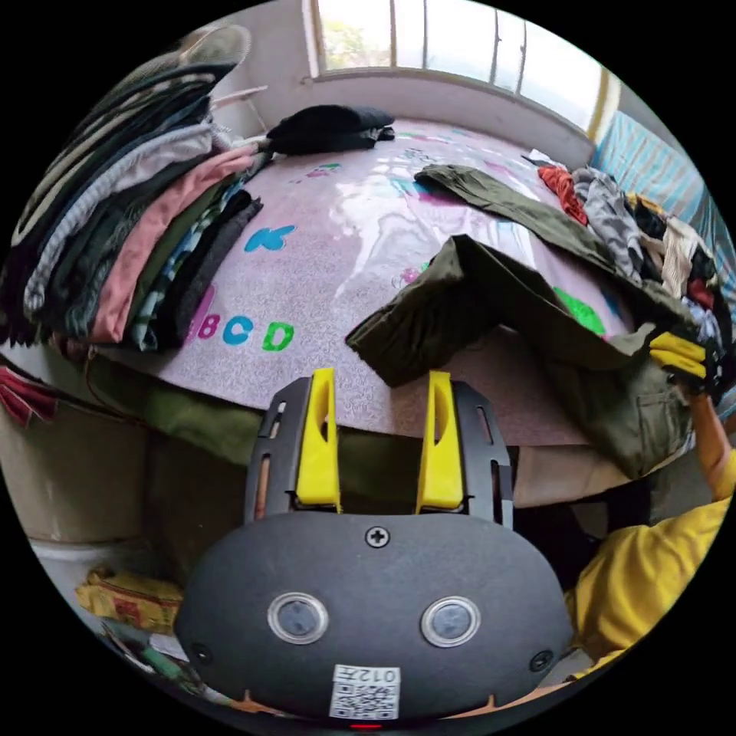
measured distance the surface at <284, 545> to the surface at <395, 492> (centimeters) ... 17.7
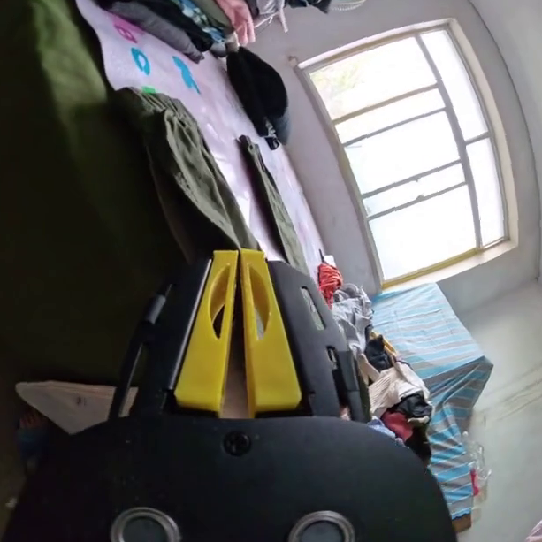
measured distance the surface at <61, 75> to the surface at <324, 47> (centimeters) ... 267.0
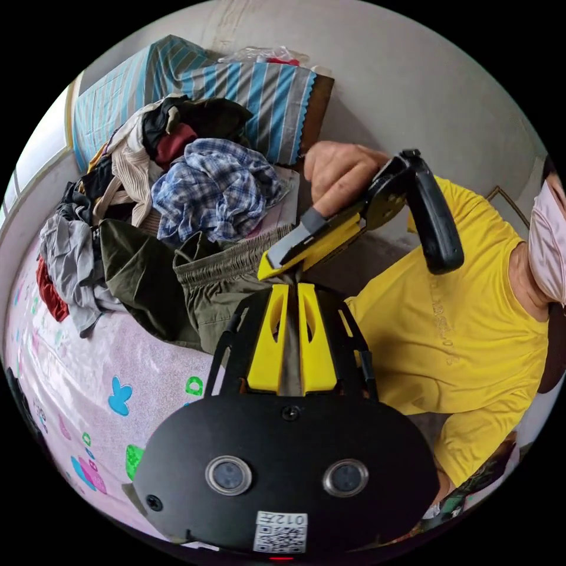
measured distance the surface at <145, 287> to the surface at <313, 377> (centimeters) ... 42.0
